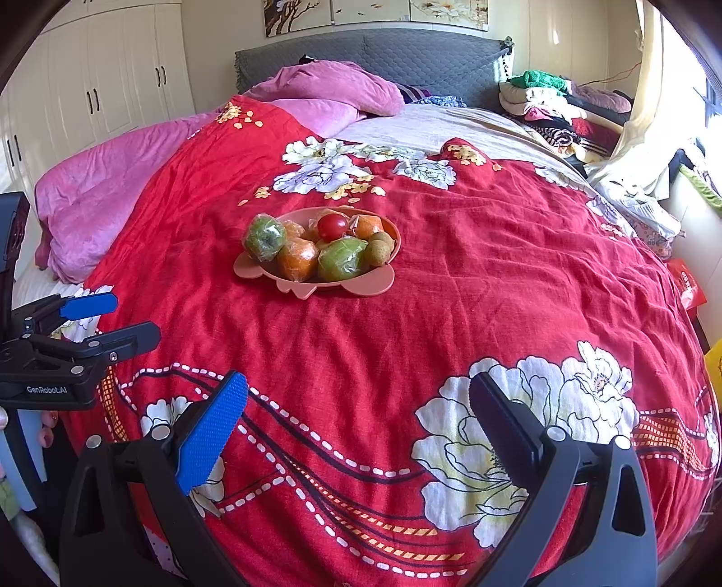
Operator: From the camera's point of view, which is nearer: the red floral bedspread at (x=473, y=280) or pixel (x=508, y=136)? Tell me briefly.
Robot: I'd say the red floral bedspread at (x=473, y=280).
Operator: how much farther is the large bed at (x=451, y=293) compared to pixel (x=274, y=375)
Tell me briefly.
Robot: 0.029 m behind.
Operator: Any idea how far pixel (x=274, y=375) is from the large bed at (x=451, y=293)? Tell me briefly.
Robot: My estimate is 0.151 m.
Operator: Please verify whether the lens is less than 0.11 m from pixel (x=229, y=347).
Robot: no
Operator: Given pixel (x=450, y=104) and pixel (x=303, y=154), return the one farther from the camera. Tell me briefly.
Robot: Pixel (x=450, y=104) is more distant.
